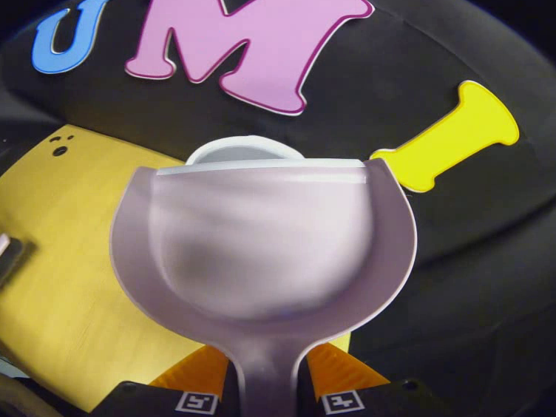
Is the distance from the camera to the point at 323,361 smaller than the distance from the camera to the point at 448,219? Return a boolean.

True

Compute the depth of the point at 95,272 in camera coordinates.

About 30.7 cm

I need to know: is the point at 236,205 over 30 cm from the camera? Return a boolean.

False

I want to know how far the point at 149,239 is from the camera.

About 16.0 cm

